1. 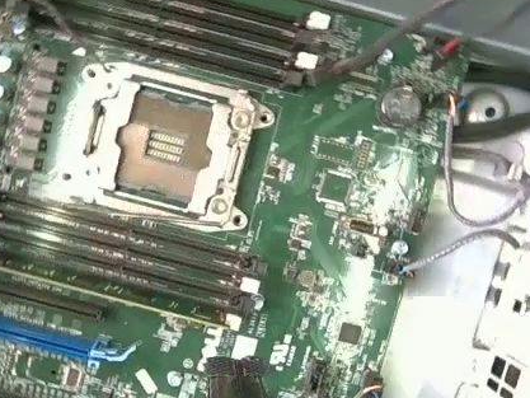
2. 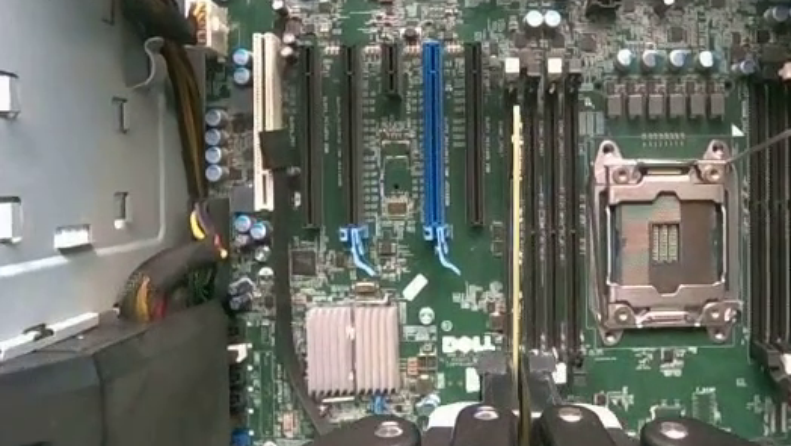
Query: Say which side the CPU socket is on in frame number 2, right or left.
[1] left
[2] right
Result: 2
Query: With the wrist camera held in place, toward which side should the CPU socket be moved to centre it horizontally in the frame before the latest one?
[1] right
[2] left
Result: 1
